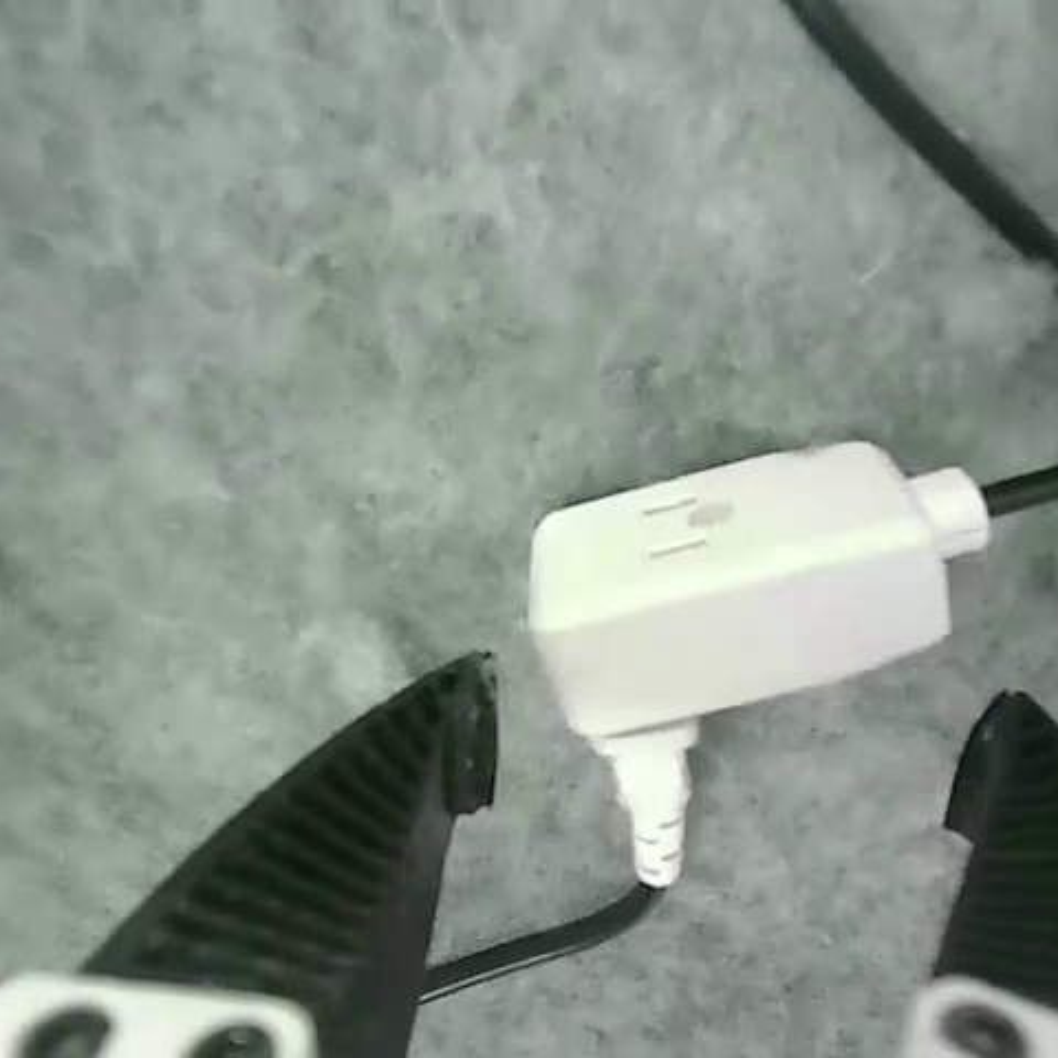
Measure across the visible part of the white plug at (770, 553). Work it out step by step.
Physical size: about 5.2 cm
Endpoints: (576, 728), (883, 453)
Apparent size = sqrt((883 - 576)^2 + (728 - 453)^2) = 412 px
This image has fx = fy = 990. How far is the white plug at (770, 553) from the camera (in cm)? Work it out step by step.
Depth = focal length * physical size / apparent size = 990 * 5.2 / 412 = 12.5 cm
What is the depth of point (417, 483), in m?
0.142
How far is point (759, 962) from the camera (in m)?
0.179
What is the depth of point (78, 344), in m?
0.135
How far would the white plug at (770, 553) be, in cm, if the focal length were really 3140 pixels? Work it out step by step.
Depth = focal length * physical size / apparent size = 3140 * 5.2 / 412 = 39.6 cm
